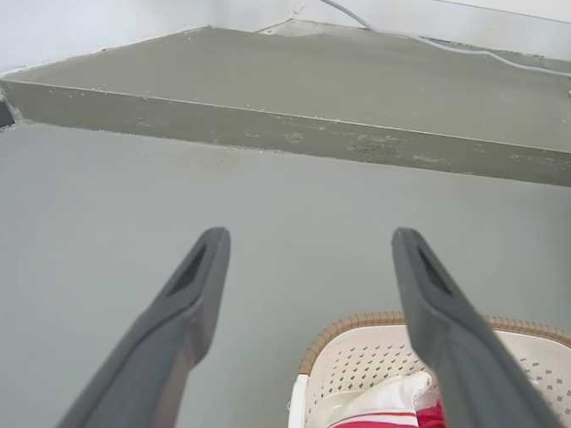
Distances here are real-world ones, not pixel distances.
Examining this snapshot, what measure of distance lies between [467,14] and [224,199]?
646 millimetres

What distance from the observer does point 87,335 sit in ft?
1.492

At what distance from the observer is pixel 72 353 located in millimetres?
440

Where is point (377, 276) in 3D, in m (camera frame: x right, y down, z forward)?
(0.120, 0.082, 0.538)

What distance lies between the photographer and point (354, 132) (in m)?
0.636

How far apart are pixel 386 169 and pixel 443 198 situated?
10.1 centimetres

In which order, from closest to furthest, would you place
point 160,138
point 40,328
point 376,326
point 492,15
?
1. point 376,326
2. point 40,328
3. point 160,138
4. point 492,15

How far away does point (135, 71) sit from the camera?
0.657 metres

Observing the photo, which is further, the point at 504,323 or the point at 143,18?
the point at 143,18

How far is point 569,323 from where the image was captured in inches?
20.18

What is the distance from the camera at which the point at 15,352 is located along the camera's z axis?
435 millimetres

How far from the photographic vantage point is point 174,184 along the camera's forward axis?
60.9 centimetres

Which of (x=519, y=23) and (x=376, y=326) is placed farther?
(x=519, y=23)

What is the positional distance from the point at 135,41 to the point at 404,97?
469 millimetres

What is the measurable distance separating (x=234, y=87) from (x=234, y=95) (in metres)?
0.021

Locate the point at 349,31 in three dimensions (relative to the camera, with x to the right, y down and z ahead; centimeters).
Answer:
(12.9, -37.1, 82.9)

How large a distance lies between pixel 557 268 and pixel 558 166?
7.35 inches

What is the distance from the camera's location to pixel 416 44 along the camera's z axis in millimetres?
815

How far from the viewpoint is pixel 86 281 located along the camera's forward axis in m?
0.498

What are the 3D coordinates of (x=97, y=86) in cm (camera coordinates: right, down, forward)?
(-28.3, -19.3, 61.9)

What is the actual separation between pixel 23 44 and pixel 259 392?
1.922 feet

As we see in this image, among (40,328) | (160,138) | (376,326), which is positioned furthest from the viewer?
(160,138)

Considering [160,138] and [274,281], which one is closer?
[274,281]
